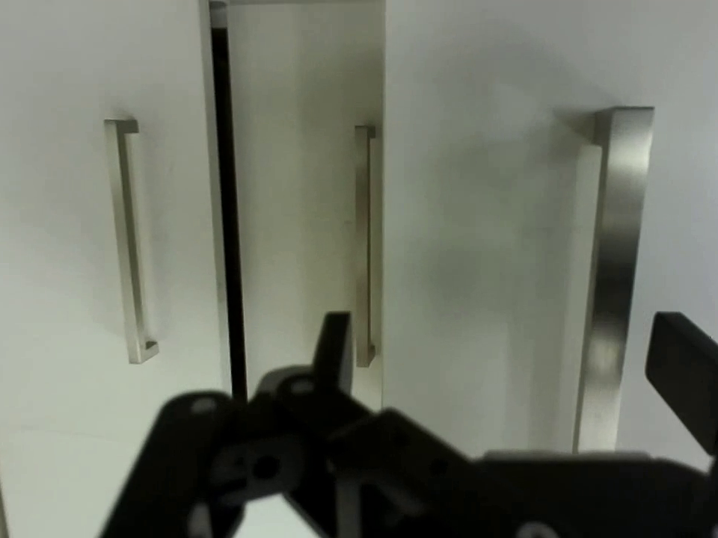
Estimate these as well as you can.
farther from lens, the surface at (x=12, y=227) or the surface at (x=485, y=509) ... surface at (x=12, y=227)
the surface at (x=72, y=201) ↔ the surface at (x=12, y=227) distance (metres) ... 0.093
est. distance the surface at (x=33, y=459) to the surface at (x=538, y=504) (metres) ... 0.838
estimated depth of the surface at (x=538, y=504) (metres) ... 0.074
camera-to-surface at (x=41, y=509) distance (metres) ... 0.767
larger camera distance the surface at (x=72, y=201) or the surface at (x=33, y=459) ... surface at (x=33, y=459)
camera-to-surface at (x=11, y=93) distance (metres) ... 0.603
